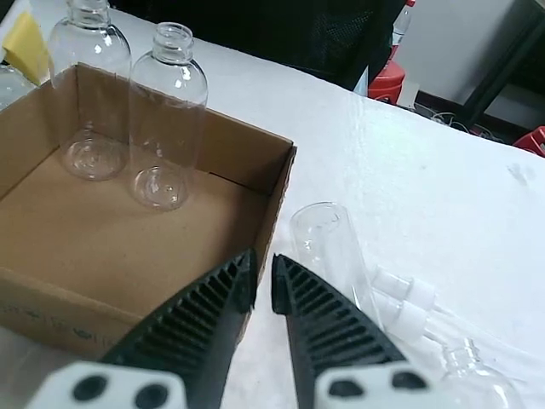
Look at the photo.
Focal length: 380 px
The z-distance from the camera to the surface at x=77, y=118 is 8.7 in.
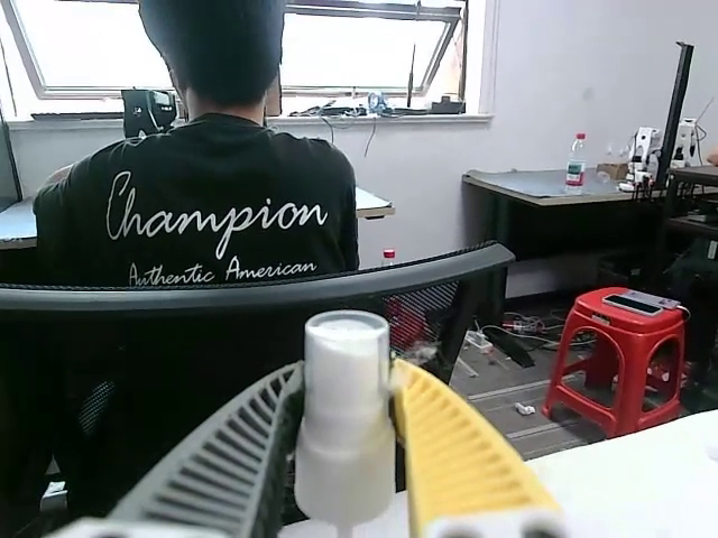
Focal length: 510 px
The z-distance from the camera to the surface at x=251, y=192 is 26.2 in.
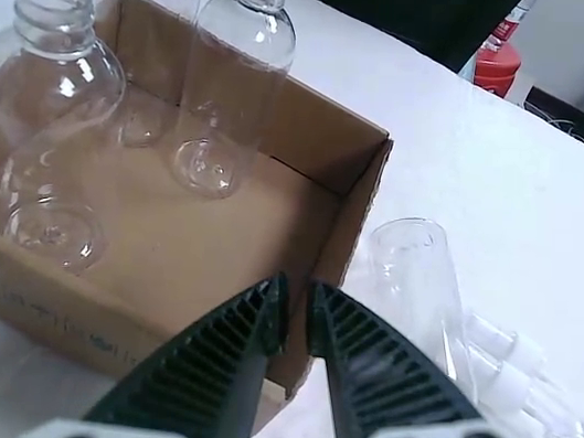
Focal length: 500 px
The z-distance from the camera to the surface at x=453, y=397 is 3.4 in.
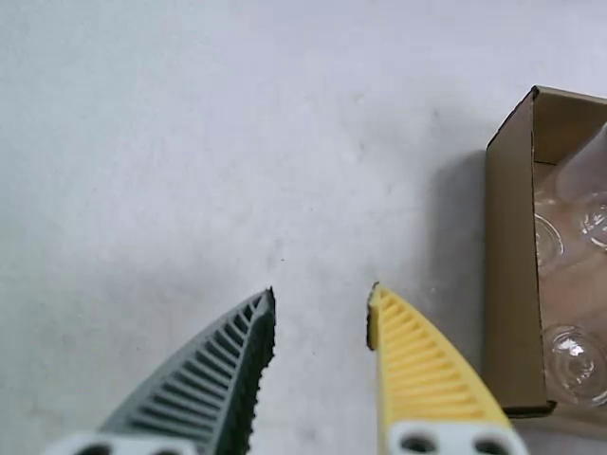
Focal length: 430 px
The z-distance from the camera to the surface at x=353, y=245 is 8.9 in.
